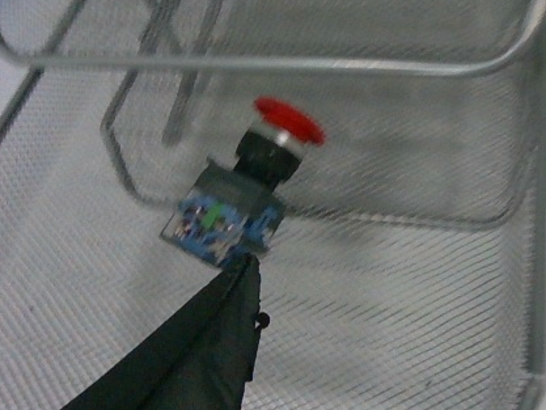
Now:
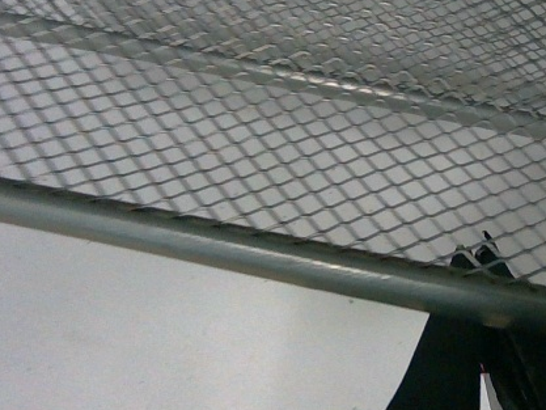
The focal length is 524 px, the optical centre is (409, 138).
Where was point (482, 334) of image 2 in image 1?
on the gripper
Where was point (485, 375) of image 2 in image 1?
on the gripper
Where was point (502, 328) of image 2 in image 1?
on the gripper
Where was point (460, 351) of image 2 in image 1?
on the gripper
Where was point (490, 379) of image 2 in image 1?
on the gripper
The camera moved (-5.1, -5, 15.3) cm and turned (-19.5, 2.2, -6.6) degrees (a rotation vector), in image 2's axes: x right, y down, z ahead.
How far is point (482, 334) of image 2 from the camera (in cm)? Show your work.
In image 1: it moves with the camera, so can't triangulate
Depth by eye ~ 7.6 cm
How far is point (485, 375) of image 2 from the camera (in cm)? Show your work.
In image 1: it moves with the camera, so can't triangulate
Depth by eye ~ 8.2 cm
